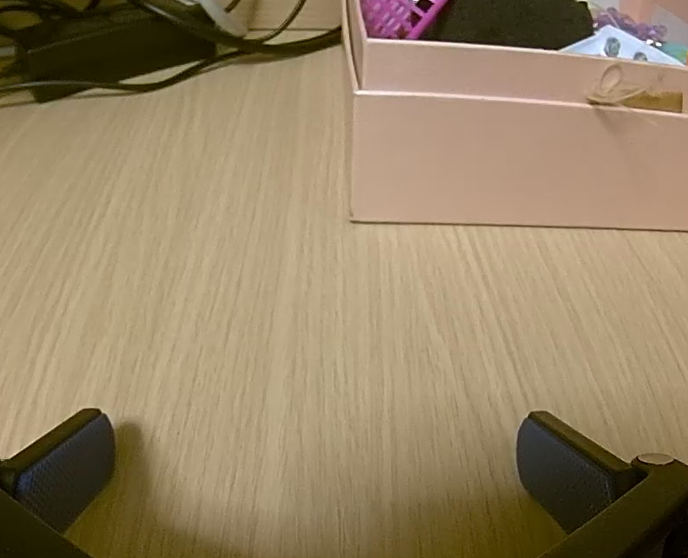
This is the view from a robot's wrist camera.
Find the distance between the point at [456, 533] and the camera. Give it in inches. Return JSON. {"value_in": 5.4}
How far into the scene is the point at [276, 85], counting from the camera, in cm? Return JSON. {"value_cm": 32.9}
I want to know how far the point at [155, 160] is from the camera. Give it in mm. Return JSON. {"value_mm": 266}
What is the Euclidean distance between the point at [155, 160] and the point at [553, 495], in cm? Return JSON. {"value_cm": 21.0}
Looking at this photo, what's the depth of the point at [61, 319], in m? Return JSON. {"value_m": 0.188}
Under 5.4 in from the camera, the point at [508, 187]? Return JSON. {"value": false}
